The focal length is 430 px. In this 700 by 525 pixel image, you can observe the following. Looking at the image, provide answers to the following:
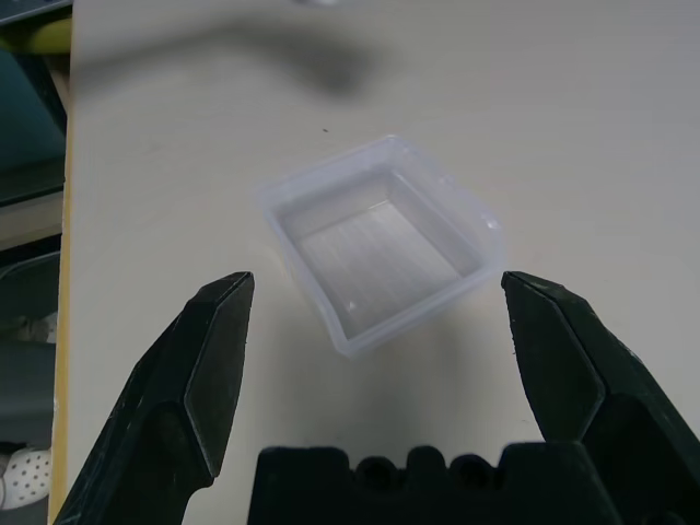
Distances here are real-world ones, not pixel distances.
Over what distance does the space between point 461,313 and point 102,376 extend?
0.183m

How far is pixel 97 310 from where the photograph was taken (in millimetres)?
237

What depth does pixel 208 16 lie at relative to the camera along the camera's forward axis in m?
0.544

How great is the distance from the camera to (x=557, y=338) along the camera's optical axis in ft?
0.307

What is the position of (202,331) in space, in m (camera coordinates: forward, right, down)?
(0.090, -0.029, 0.015)

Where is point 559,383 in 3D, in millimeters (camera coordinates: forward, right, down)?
(91, 46, 26)

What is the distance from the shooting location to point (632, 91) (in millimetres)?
369

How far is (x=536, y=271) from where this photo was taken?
0.242 meters

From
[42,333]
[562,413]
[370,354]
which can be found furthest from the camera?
[42,333]

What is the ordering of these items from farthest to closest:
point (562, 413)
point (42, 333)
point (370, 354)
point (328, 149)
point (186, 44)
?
1. point (42, 333)
2. point (186, 44)
3. point (328, 149)
4. point (370, 354)
5. point (562, 413)

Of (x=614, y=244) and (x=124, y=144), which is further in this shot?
(x=124, y=144)

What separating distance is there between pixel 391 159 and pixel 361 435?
17.7 cm

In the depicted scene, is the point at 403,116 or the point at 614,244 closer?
the point at 614,244

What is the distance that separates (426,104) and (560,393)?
1.069ft

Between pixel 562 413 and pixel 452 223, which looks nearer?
pixel 562 413

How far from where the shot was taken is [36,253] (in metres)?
1.343

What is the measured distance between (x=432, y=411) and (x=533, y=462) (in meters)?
0.141

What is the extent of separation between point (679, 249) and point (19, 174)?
5.894ft

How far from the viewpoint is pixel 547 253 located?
0.823 feet

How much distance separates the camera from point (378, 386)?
0.663ft

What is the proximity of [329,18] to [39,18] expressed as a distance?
39.4 cm

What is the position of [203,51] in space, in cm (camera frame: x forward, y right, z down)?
(47.2, -15.1, -23.0)

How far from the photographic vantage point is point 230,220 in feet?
0.932
